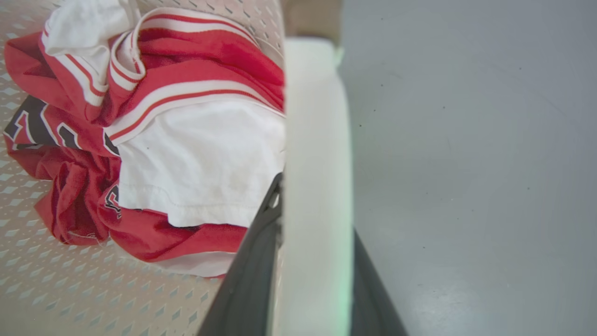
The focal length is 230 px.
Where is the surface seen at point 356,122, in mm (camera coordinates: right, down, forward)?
(53, -37, 207)

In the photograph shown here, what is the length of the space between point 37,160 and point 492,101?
0.417 meters

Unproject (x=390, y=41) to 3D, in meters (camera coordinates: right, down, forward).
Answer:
(0.076, -0.101, 0.187)

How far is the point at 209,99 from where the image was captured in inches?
6.09

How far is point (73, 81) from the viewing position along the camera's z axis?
172 mm

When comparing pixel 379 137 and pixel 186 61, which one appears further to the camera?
pixel 379 137

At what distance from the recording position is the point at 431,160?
210 millimetres

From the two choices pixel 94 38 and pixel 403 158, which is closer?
pixel 94 38

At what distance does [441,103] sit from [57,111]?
0.335m

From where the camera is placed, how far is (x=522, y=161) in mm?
202

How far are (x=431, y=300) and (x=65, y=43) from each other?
1.249 ft

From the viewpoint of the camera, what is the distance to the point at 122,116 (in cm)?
17.0

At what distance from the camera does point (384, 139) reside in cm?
20.9

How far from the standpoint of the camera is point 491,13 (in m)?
0.175

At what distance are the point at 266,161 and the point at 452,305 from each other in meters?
0.237

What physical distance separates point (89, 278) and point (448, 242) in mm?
322

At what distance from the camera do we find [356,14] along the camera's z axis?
185 millimetres

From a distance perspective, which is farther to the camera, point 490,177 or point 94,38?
point 490,177

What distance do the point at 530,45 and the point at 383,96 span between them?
124 millimetres

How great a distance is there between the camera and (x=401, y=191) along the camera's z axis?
22.0cm

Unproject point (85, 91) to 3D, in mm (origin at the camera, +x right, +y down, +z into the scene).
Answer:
(-159, -54, 168)
